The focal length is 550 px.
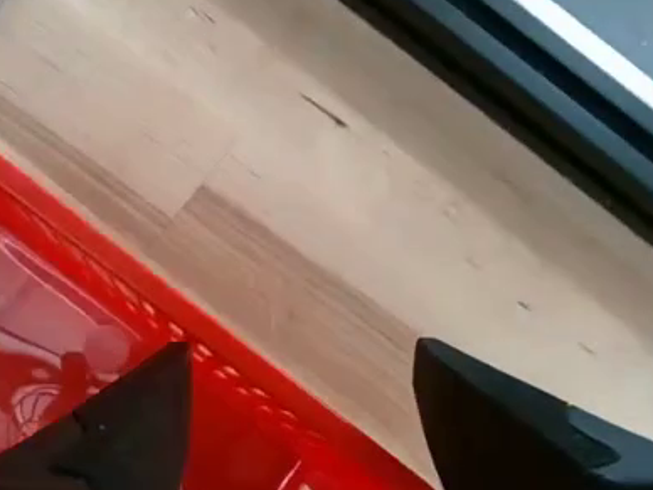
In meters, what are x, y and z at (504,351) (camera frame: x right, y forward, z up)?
(0.052, 0.169, -0.032)

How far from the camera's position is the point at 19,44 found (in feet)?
0.500

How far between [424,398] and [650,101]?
0.465 ft

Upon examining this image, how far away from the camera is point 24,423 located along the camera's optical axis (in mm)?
131

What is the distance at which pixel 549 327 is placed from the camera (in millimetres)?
173

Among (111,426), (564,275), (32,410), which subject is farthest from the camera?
(564,275)

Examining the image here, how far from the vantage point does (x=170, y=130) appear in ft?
0.518

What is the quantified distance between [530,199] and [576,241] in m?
0.019

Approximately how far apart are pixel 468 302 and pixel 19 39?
0.155 m

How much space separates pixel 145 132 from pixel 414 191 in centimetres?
8.2

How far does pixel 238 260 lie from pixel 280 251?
0.041ft

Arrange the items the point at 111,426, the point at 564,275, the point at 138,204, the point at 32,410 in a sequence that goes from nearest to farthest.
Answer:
the point at 111,426 → the point at 32,410 → the point at 138,204 → the point at 564,275

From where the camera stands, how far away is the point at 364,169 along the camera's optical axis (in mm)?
168

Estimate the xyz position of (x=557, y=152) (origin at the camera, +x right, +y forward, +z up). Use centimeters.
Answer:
(7.2, 18.2, 2.9)

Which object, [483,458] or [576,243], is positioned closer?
[483,458]

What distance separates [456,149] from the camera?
17.5cm

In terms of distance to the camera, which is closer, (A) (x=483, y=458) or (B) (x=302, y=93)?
(A) (x=483, y=458)

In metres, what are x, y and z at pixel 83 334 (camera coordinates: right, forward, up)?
(-0.065, 0.137, -0.024)

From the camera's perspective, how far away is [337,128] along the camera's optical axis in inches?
6.62

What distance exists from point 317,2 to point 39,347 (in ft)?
0.428

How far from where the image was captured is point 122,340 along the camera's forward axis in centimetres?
14.0

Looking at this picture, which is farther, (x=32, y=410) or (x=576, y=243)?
(x=576, y=243)

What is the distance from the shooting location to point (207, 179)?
0.158m
